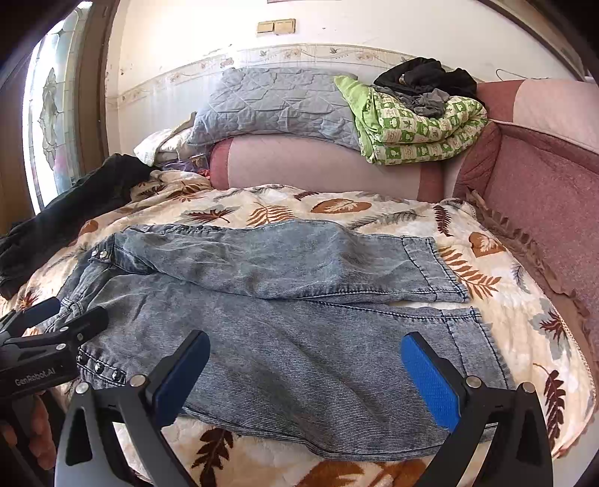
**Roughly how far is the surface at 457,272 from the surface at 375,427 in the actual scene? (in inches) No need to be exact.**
12 inches

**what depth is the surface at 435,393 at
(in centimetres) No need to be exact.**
7 centimetres

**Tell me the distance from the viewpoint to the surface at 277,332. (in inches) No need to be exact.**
9 inches

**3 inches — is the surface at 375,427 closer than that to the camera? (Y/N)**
N

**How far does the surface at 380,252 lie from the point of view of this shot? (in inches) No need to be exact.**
14 inches

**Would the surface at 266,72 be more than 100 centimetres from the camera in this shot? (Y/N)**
N

